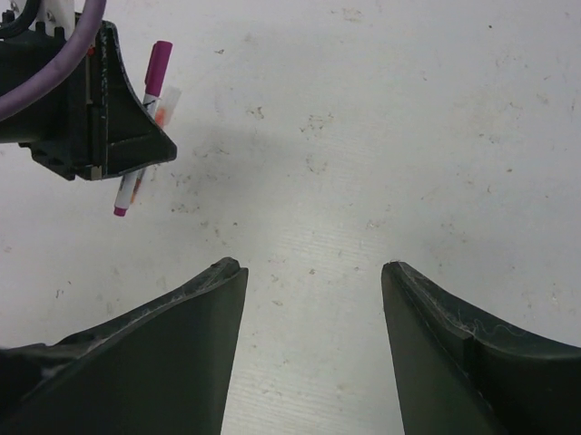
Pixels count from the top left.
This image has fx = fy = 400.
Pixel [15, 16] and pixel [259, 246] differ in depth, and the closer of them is pixel [15, 16].
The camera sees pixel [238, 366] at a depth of 37.7 centimeters.
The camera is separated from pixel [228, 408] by 36.9 centimeters.
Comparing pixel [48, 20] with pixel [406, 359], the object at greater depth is pixel [48, 20].
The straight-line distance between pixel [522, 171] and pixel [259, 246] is 27.3 centimeters.
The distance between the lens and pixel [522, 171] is 37.3 centimeters.
